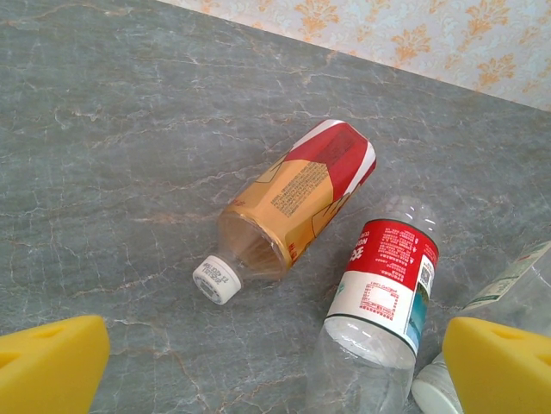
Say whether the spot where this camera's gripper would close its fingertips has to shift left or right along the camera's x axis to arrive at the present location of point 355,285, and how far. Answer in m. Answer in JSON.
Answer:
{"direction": "right", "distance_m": 0.058}

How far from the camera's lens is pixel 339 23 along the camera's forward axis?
45.5cm

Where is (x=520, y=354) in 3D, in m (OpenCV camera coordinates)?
(0.051, 0.030, 0.069)

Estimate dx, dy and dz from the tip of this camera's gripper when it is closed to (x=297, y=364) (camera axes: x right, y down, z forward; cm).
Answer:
(1.8, 7.9, 15.2)

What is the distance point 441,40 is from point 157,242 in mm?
463

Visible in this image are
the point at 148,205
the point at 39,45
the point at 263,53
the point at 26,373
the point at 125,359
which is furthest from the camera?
the point at 263,53

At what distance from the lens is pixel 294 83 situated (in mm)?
414

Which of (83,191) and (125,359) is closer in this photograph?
(125,359)

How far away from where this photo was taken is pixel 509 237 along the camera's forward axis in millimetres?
375

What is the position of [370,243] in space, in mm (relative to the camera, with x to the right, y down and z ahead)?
(77, 28, 261)

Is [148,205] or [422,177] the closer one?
[148,205]

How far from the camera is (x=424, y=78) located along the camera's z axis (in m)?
0.505

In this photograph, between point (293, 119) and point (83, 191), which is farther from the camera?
point (293, 119)

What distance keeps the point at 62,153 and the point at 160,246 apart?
11.8 centimetres

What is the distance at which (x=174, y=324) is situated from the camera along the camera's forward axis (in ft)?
0.778

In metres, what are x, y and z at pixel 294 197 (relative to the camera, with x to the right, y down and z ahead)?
(0.016, -0.007, 0.240)

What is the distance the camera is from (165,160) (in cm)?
30.6

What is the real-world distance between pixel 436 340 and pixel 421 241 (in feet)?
0.307

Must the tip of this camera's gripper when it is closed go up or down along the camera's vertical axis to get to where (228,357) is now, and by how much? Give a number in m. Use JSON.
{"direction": "down", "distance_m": 0.070}

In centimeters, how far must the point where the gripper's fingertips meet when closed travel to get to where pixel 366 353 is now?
15.6

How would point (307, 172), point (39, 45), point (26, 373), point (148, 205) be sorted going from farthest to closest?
point (39, 45) > point (148, 205) > point (307, 172) > point (26, 373)

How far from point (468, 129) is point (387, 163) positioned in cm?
17.2

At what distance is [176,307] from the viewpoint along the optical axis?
0.244 meters

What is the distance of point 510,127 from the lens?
499 millimetres

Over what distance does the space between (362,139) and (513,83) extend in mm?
396

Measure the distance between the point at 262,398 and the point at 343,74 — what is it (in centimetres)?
39.4

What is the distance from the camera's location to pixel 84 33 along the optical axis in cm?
36.2
